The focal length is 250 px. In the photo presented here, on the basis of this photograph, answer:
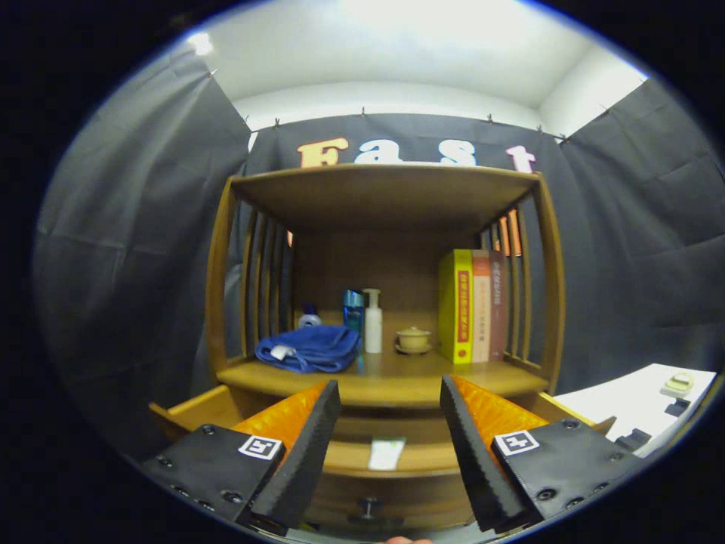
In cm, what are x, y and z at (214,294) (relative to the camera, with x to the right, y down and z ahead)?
(-25.6, 4.0, 37.2)

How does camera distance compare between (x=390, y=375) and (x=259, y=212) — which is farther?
(x=259, y=212)

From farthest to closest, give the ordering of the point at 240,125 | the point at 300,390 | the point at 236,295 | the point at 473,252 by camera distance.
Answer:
the point at 240,125
the point at 236,295
the point at 473,252
the point at 300,390

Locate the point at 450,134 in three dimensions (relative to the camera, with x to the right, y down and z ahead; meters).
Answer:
(0.499, -0.966, 1.206)

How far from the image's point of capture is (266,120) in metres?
1.449

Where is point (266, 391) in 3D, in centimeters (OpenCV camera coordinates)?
(-15.3, 20.6, 32.1)

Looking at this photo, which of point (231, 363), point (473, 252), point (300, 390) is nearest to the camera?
point (300, 390)

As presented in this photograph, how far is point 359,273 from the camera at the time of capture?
2.287ft

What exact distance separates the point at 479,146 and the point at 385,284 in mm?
1189

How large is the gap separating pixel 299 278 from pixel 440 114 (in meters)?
1.516

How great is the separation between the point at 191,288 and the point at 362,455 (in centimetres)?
90.0

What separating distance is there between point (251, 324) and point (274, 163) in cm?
123.1

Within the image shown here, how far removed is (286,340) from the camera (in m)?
0.464

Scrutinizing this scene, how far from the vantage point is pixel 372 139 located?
125.5 centimetres

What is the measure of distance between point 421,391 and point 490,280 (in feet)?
1.016

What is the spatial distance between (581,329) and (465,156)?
124.4 cm

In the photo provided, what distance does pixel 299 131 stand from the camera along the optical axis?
135.8cm

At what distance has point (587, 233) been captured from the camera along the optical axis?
3.137 feet

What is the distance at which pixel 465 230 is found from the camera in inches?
26.08

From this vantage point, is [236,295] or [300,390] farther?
[236,295]

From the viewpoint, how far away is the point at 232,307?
95.1cm

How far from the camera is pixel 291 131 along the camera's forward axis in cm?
137.0

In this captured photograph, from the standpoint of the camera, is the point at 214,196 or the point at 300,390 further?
the point at 214,196
